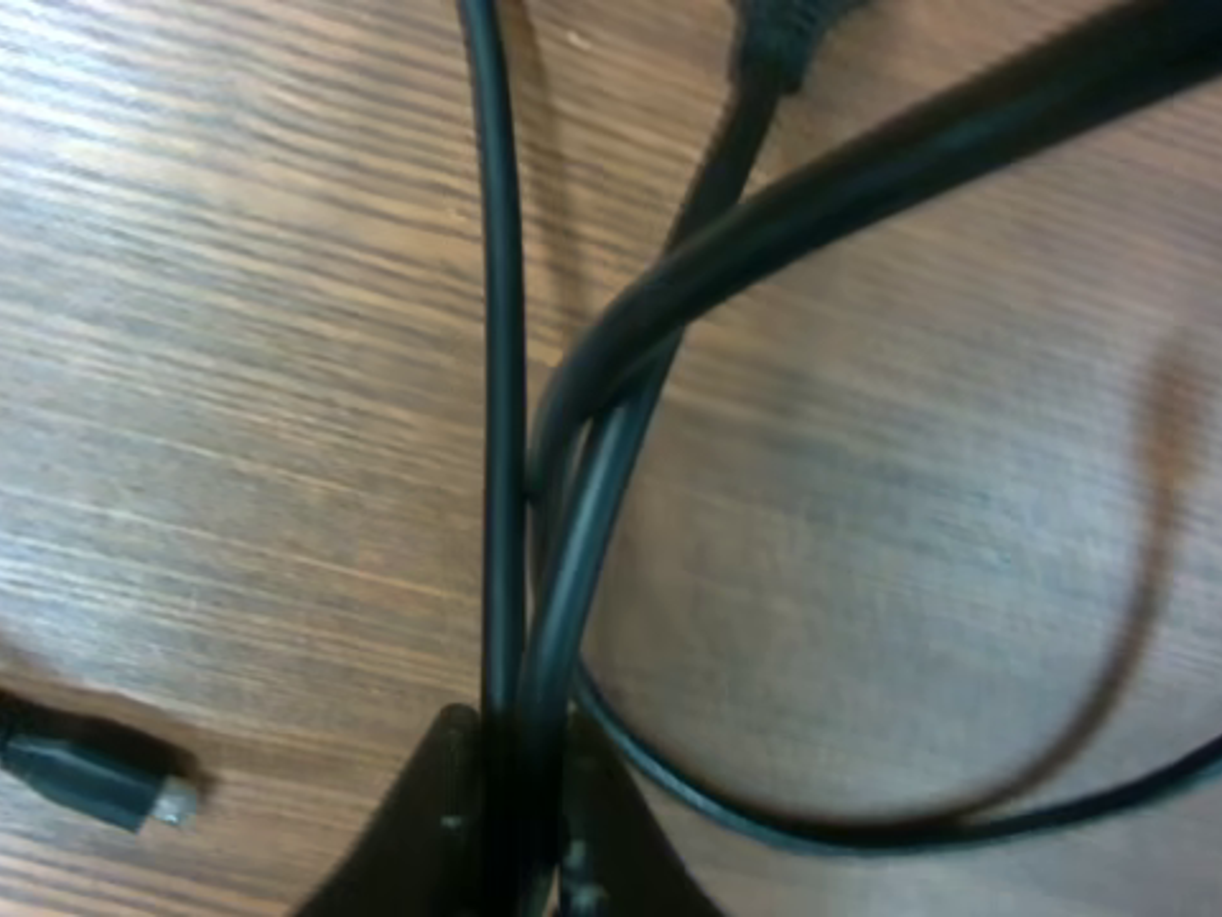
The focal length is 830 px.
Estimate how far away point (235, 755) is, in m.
0.158
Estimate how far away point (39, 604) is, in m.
0.148
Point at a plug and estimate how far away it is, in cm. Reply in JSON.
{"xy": [110, 773], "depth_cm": 15.2}
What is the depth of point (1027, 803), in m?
0.171
